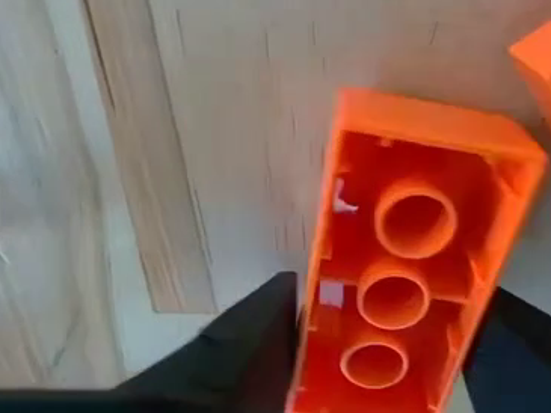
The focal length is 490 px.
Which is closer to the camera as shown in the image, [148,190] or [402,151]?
[402,151]

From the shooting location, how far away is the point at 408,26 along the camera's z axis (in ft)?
0.288

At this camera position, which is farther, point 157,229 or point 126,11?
point 157,229

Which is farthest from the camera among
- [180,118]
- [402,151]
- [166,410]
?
[180,118]

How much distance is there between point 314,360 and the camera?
95 mm

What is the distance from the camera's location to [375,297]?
8.5cm

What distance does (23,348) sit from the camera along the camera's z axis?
138mm

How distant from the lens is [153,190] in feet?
0.362

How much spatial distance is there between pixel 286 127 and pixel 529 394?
0.213ft

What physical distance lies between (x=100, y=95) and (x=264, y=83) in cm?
3.3

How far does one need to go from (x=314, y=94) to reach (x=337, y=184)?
0.025 meters

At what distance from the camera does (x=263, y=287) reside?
9.6 centimetres

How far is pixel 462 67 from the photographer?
8.9 cm

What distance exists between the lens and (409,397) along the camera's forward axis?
93mm

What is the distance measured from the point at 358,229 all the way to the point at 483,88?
0.038m

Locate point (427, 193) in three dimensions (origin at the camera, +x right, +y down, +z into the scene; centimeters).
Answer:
(2.4, -0.2, 7.4)

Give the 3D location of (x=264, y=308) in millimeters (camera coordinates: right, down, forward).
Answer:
(-2, 18, 85)

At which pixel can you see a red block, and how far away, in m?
[408, 276], 0.077 m
